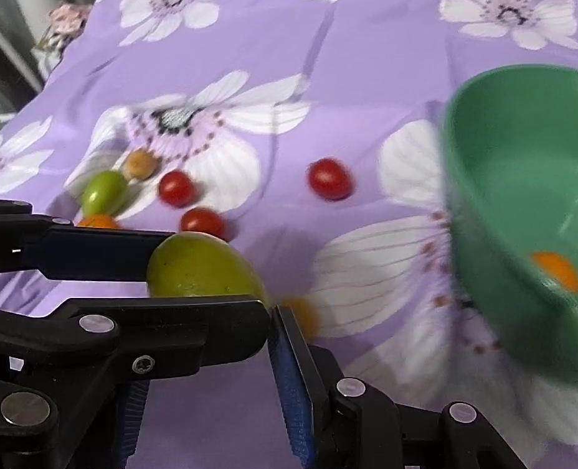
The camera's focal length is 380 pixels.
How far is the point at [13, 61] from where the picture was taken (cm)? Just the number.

106.7

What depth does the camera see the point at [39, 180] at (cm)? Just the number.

34.1

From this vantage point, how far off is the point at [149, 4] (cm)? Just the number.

60.5

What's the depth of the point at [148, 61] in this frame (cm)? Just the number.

50.5

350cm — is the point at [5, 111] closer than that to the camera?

Yes

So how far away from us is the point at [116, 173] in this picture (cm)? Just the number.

28.1

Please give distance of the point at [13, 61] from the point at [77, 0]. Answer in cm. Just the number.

36.3

